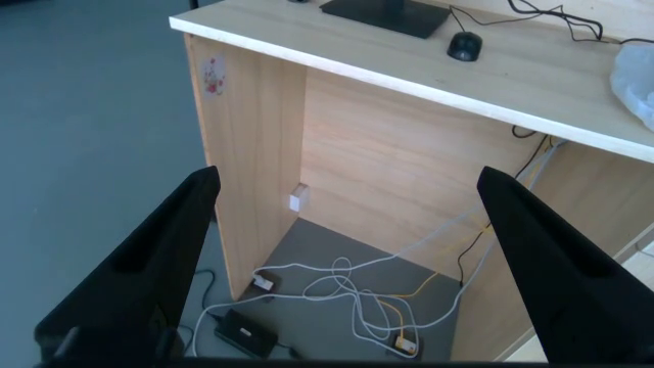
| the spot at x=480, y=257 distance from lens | 3.9 feet |
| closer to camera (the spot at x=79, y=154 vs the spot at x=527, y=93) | the spot at x=527, y=93 |
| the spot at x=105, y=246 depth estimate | 4.5 feet |
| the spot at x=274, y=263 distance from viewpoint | 4.4 feet |
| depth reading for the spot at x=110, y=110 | 6.4 feet |
